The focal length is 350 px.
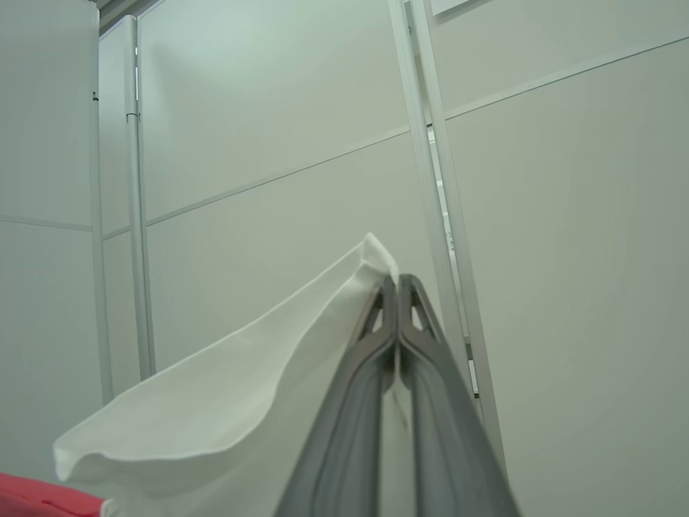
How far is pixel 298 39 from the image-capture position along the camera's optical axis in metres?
0.788

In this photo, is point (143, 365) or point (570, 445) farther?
point (143, 365)

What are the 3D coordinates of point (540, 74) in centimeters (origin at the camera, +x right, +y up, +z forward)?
(32.6, 30.9, 54.8)

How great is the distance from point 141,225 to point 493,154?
0.961 m

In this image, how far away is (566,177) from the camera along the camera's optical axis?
534mm

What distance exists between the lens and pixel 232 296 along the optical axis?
2.915ft

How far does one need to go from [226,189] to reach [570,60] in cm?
77.0

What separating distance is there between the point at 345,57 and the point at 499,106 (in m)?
0.339

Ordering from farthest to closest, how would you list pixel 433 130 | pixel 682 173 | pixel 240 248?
pixel 240 248 > pixel 433 130 > pixel 682 173

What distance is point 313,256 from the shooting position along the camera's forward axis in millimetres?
777

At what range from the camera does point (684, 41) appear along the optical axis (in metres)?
0.443

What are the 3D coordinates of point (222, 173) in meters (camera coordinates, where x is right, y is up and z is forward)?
(-0.298, 0.211, 0.910)

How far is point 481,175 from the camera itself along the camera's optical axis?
60.4 cm

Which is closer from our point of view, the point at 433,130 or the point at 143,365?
the point at 433,130

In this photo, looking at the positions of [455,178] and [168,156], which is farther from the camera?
[168,156]

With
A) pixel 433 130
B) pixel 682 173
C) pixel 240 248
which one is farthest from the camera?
pixel 240 248

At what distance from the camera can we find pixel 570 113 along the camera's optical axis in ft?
1.733

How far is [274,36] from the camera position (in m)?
0.822

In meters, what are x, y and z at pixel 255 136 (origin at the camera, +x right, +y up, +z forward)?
(-0.208, 0.288, 0.858)

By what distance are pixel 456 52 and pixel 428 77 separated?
6.5 centimetres

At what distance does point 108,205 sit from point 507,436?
121.4 cm

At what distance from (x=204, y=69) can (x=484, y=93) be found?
721 millimetres

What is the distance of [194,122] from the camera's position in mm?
957
